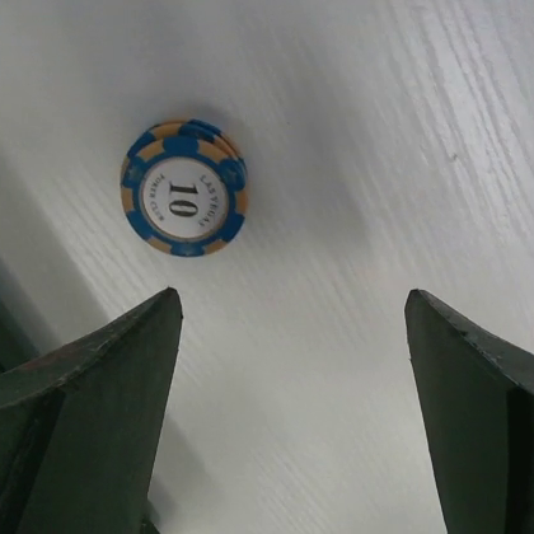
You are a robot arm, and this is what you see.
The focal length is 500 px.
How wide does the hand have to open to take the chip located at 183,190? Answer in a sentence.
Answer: The chip located at 183,190 measures 1.6in across.
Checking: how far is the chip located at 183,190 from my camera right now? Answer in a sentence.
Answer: The range from the camera to the chip located at 183,190 is 6.1in.
